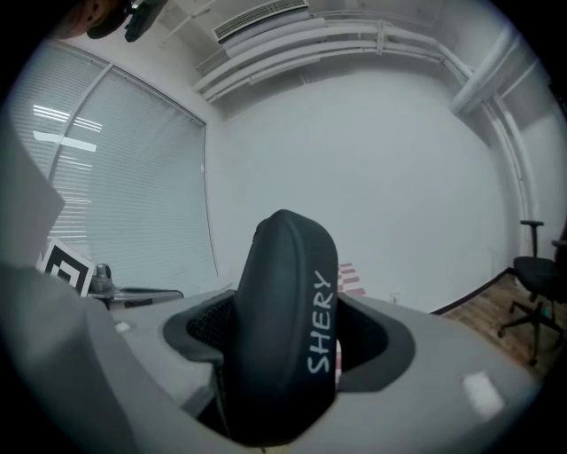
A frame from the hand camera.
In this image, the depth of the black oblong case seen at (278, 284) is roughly 0.081 m.
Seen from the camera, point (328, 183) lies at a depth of 0.997 m.
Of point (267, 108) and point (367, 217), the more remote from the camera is point (267, 108).
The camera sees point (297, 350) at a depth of 0.061 m.
